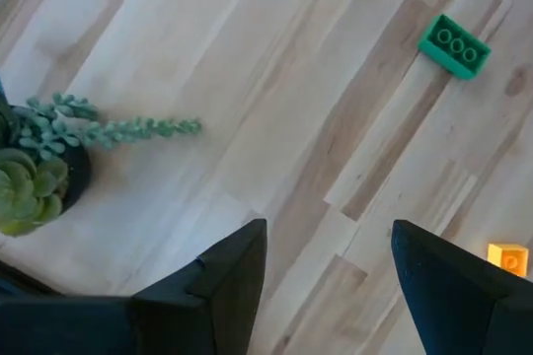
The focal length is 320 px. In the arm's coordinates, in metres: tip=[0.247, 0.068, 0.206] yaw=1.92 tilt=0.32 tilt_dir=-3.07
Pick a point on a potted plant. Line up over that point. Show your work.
Potted plant: pixel (29, 169)
Where the gripper would land: (297, 189)
Error right in the image ≈ -0.208 m
Error up in the image ≈ 0.022 m
Image right, in the arm's axes = (cos(yaw), sin(yaw)) = (cos(1.92), sin(1.92)) = (-0.342, 0.940)
Image up, in the arm's axes = (-sin(yaw), cos(yaw)) = (-0.940, -0.342)
Move = error right × image right + error up × image up = -0.208 × (-0.342, 0.940) + 0.022 × (-0.940, -0.342) = (0.050, -0.203) m
Target = tip + move = (0.247, 0.068) + (0.050, -0.203) = (0.297, -0.135) m
Distance to move = √(0.050² + (-0.203)²) = 0.209 m
Lined up to begin with (within 0.02 m)? 0.209 ≥ 0.02, so no
